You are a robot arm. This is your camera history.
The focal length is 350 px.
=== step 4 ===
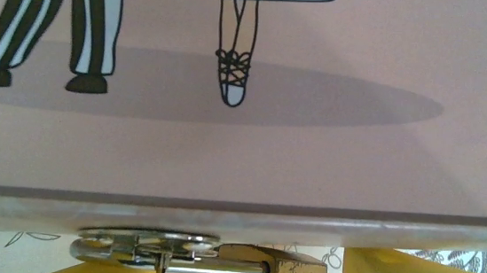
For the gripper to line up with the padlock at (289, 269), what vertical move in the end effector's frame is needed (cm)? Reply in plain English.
0.7 cm down in the wrist view.

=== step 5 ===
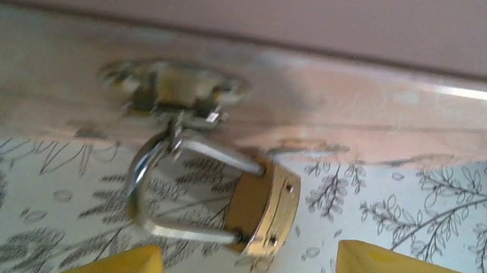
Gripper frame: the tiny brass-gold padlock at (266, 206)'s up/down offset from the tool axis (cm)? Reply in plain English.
Roughly 0.6 cm up.

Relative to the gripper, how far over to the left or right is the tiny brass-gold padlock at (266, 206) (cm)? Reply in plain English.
Should be 0.5 cm to the right.

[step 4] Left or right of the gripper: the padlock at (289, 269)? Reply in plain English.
Looks like right.

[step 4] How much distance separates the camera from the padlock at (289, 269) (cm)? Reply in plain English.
Somewhere near 10.0 cm.

